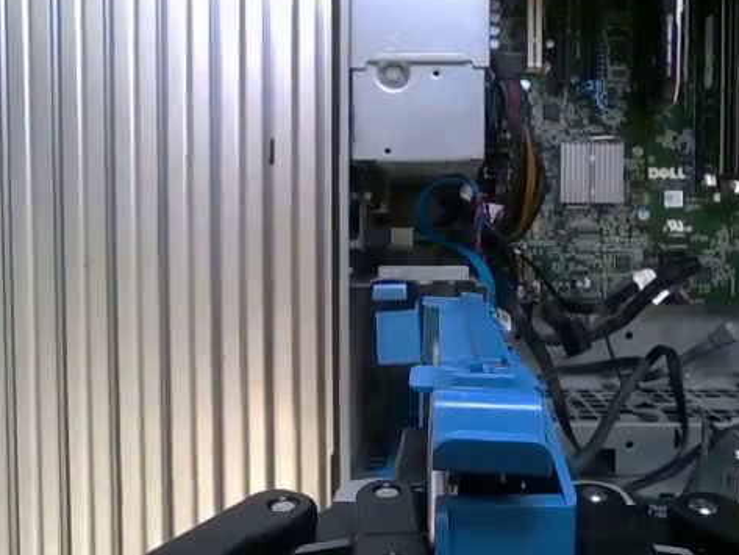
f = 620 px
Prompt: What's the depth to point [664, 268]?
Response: Relative to the camera, point [664, 268] sits at a depth of 412 millimetres.

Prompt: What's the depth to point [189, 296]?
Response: Relative to the camera, point [189, 296] sits at a depth of 478 millimetres.

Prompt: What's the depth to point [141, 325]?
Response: Relative to the camera, point [141, 325] sits at a depth of 484 millimetres.

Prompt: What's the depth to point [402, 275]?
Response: Relative to the camera, point [402, 275] sits at a depth of 302 millimetres.

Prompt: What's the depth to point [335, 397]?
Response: Relative to the camera, point [335, 397] sits at a depth of 298 millimetres.

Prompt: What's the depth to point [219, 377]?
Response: Relative to the camera, point [219, 377] sits at a depth of 480 millimetres.

